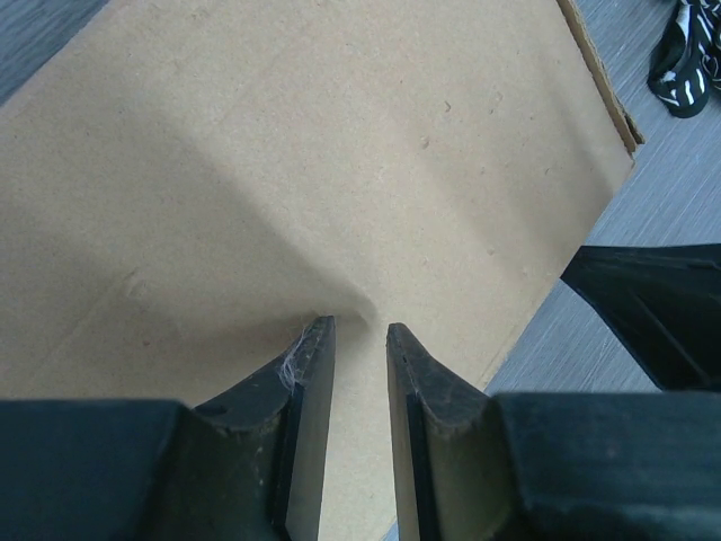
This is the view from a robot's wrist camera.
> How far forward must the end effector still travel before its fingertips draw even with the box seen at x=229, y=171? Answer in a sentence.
To be level with the box, the gripper must still advance 2.0 cm.
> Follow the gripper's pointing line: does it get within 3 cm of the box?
no
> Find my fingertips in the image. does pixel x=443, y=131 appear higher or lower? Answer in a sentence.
Pixel x=443, y=131 is higher in the image.
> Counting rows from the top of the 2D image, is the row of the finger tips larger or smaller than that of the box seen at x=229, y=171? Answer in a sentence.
The row number is larger for the finger tips.
